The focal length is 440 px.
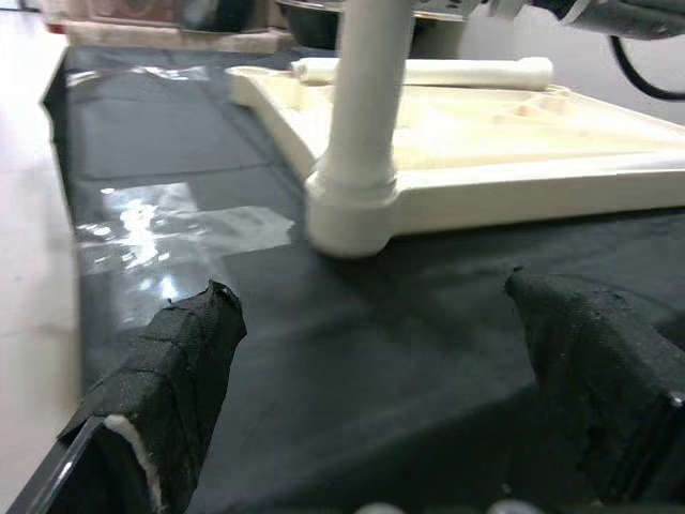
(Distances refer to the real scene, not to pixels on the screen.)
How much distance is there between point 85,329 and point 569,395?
17.7 centimetres

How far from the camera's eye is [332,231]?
23.8 centimetres

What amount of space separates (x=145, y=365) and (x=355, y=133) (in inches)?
6.84

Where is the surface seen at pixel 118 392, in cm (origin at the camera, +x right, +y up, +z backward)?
(-3.3, -2.0, -6.2)

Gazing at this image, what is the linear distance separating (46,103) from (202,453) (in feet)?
2.684

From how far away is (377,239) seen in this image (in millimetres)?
241

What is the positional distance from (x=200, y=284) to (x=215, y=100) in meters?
0.334

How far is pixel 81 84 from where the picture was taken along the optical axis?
482mm

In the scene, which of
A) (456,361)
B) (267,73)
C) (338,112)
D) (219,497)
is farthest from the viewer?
(267,73)

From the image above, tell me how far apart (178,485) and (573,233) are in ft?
0.950

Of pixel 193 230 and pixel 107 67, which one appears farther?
pixel 107 67

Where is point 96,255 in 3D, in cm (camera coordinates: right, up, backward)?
(-12.5, -0.1, -21.8)

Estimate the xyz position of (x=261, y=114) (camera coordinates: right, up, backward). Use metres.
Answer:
(-0.080, 0.136, -0.423)

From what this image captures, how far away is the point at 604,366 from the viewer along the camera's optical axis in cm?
6.9

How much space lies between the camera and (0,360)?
3.056ft

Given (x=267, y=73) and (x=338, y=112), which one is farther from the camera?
(x=267, y=73)

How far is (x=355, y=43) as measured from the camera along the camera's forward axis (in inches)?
7.72

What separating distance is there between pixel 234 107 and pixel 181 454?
0.440 meters

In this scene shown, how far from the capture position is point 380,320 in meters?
0.197

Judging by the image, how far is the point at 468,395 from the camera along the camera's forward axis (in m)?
0.166

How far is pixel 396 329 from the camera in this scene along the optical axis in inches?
7.61

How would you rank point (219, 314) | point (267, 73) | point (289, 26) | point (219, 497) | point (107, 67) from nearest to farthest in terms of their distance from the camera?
point (219, 314) < point (219, 497) < point (267, 73) < point (107, 67) < point (289, 26)

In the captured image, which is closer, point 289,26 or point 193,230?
point 193,230
